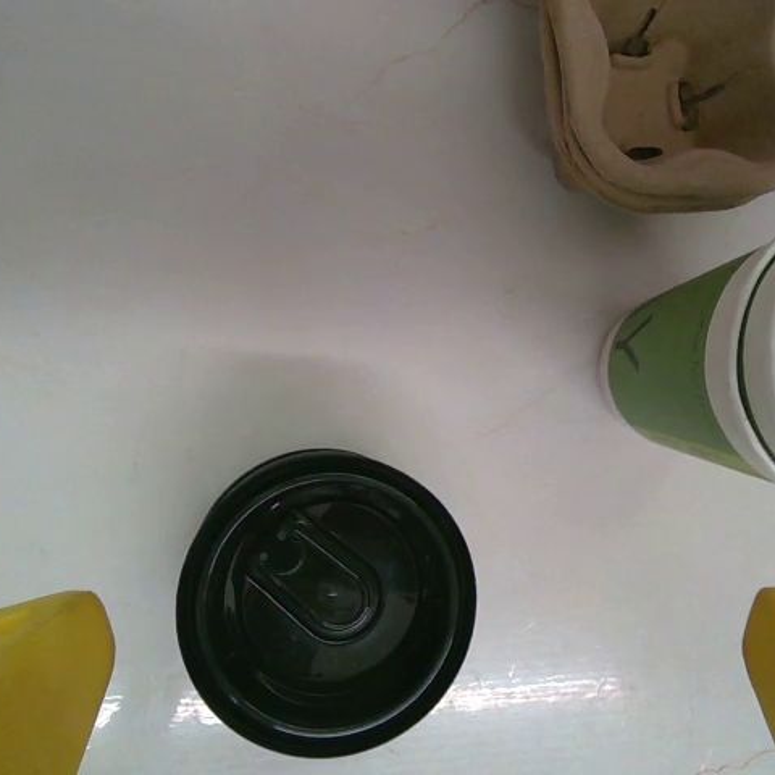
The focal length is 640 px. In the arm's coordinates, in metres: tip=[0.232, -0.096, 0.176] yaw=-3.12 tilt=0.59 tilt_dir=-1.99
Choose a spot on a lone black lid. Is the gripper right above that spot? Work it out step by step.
Lone black lid: at (326, 601)
Spot straight below the gripper: (326, 520)
Gap right in the picture: about 0.001 m
Gap up in the picture: about -0.027 m
Picture right, in the arm's axes = (cos(yaw), sin(yaw)) = (cos(-3.12), sin(-3.12)) = (-1.000, -0.022)
Picture up, in the arm's axes = (-sin(yaw), cos(yaw)) = (0.022, -1.000)
Move = gap right * picture right + gap up * picture up = 0.001 * (-1.000, -0.022) + (-0.027) * (0.022, -1.000) = (-0.002, 0.027) m
New position = tip + move = (0.232, -0.096) + (-0.002, 0.027) = (0.230, -0.069) m
Length of the move = sqrt((-0.002)^2 + 0.027^2) = 0.027 m
Lined up (within 0.02 m)? 0.027 >= 0.02, so no
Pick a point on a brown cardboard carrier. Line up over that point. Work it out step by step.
Brown cardboard carrier: at (682, 96)
Spot straight below the gripper: (326, 520)
Gap right in the picture: about 0.157 m
Gap up in the picture: about 0.174 m
Picture right, in the arm's axes = (cos(yaw), sin(yaw)) = (cos(-3.12), sin(-3.12)) = (-1.000, -0.022)
Picture up, in the arm's axes = (-sin(yaw), cos(yaw)) = (0.022, -1.000)
Move = gap right * picture right + gap up * picture up = 0.157 * (-1.000, -0.022) + 0.174 * (0.022, -1.000) = (-0.153, -0.177) m
New position = tip + move = (0.232, -0.096) + (-0.153, -0.177) = (0.079, -0.273) m
Length of the move = sqrt((-0.153)^2 + (-0.177)^2) = 0.234 m
Already lined up (within 0.02 m)? 0.234 >= 0.02, so no
